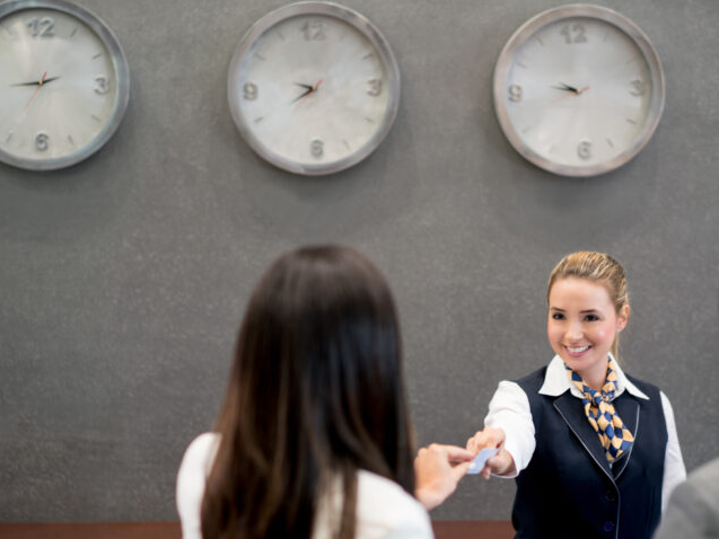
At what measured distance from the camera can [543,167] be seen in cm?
303

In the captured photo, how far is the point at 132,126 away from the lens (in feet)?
10.4

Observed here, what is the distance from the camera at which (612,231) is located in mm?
3087

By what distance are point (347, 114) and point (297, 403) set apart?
2229 mm

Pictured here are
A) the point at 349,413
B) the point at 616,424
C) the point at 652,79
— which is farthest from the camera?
the point at 652,79

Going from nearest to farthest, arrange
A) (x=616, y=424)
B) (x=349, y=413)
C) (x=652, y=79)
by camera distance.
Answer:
(x=349, y=413)
(x=616, y=424)
(x=652, y=79)

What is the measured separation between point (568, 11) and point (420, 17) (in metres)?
0.49

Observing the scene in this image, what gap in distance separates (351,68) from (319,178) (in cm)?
38

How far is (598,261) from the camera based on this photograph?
6.96 feet

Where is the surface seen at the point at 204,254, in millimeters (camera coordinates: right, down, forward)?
(-522, -50, 3158)

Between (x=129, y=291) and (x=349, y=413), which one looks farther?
(x=129, y=291)

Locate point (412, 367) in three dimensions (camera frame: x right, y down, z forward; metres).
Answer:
(0.18, 0.34, 3.13)

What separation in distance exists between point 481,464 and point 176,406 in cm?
166

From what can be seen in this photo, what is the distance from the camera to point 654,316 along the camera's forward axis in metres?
3.09

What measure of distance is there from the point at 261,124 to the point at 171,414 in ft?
3.38

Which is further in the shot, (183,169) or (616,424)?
(183,169)

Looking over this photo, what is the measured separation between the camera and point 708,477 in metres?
0.92

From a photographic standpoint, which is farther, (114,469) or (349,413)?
(114,469)

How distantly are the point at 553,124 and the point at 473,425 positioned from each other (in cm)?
106

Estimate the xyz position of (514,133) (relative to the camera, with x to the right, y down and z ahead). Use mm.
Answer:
(512, -449, 3031)

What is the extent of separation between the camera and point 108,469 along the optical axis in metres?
3.17

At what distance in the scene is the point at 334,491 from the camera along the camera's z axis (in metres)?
0.95

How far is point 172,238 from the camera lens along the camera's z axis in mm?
3165
